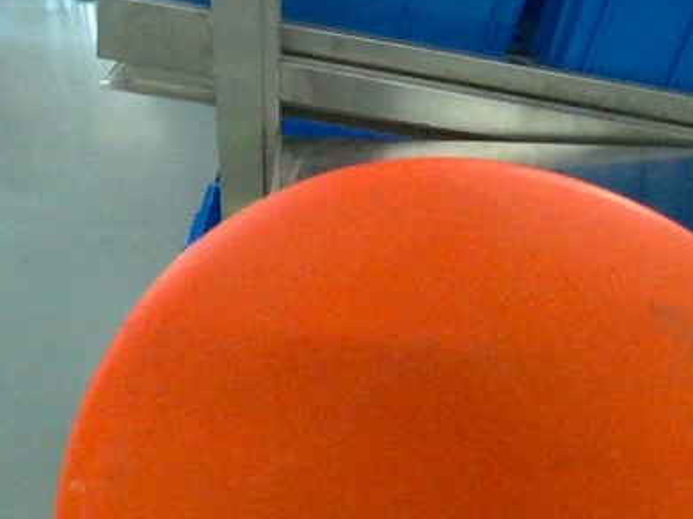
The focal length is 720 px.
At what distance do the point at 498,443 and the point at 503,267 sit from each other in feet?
0.059

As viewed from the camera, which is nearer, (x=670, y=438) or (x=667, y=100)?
(x=670, y=438)

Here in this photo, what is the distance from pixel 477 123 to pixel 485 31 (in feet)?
0.483

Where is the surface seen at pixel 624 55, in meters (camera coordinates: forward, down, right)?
(0.806, -0.227, 0.307)

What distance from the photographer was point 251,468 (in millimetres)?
65

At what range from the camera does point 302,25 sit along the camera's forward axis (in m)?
0.756

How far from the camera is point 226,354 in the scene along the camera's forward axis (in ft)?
0.228

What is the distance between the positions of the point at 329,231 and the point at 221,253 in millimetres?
12

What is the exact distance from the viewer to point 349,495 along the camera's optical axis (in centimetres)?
6.4

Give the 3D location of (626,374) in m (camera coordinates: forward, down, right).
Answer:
(0.068, 0.011, 0.026)

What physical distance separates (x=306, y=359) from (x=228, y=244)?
0.017m

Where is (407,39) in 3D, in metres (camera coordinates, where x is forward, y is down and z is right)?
(0.841, -0.258, 0.070)

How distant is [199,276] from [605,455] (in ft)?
0.139

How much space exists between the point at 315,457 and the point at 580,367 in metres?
0.026

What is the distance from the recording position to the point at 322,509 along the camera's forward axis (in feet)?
0.208

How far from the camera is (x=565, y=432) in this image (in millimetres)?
66

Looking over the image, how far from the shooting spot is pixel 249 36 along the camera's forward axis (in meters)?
0.687

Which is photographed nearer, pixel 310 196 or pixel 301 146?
pixel 310 196

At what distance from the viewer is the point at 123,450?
66 millimetres

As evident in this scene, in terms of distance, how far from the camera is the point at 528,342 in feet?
0.226

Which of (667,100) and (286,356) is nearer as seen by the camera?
(286,356)
